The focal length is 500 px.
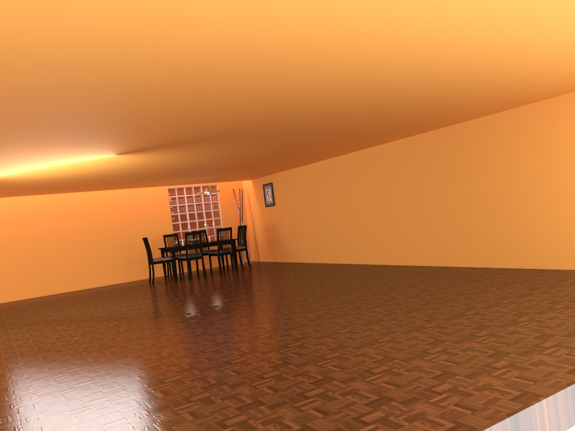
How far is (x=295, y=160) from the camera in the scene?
7.69 m

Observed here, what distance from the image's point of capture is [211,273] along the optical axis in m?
8.92

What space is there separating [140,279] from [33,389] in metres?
6.60

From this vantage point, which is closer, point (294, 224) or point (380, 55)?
point (380, 55)

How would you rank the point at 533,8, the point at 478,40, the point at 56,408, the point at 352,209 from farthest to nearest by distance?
the point at 352,209, the point at 478,40, the point at 56,408, the point at 533,8

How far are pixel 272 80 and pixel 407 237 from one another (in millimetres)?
4209

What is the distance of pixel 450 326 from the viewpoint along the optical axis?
3321mm

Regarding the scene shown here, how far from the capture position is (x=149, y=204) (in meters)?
9.68

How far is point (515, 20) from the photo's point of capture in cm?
255

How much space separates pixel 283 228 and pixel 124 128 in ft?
18.8

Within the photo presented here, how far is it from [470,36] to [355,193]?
4940mm

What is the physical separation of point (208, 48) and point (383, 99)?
6.62 ft

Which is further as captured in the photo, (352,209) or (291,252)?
(291,252)

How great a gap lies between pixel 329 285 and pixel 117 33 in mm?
4232

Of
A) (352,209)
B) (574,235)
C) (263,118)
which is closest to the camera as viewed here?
(263,118)

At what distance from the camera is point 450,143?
603 cm

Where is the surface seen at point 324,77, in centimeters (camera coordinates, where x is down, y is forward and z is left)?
(-89, 320, -24)

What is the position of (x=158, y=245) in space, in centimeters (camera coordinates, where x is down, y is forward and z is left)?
(59, 972, 253)

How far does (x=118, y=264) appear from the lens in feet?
30.5

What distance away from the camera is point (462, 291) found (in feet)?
14.7

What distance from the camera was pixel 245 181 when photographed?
1066 cm

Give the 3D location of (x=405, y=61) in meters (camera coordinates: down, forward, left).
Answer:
(-0.94, 3.05, -0.72)

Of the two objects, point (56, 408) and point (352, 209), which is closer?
point (56, 408)
